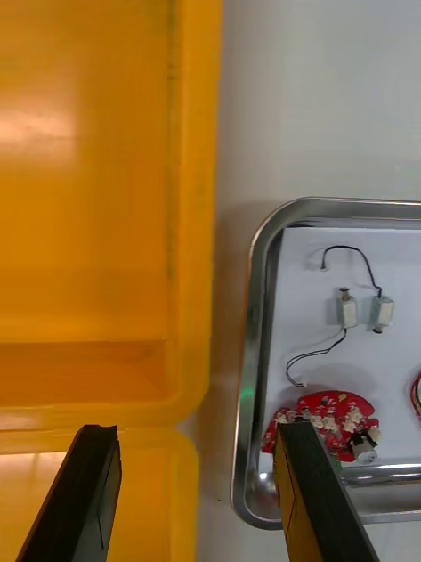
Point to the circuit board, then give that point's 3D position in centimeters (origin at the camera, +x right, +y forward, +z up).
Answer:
(325, 415), at (8.9, 27.5, -10.4)

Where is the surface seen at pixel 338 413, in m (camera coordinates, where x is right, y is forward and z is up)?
(0.099, 0.275, -0.103)

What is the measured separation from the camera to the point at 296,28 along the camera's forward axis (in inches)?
8.16

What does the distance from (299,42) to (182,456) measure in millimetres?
258

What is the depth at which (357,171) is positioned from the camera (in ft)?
0.777

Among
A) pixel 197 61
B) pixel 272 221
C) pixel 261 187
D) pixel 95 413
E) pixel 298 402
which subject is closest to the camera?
pixel 197 61

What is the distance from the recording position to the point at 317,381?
280 millimetres

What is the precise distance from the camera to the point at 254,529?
0.320m

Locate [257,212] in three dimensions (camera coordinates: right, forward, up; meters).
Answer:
(0.032, 0.237, 0.047)

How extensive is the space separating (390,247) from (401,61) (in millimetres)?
121

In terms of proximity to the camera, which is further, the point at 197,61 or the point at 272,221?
the point at 272,221

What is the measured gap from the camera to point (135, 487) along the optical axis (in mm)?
289

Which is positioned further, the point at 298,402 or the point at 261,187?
the point at 298,402

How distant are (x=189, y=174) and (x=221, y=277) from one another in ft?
0.332

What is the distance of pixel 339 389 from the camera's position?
11.20 inches

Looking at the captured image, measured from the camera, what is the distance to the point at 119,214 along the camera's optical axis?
224 mm

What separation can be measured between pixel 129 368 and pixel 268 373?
0.355 feet

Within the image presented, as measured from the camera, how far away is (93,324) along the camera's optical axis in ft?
0.801
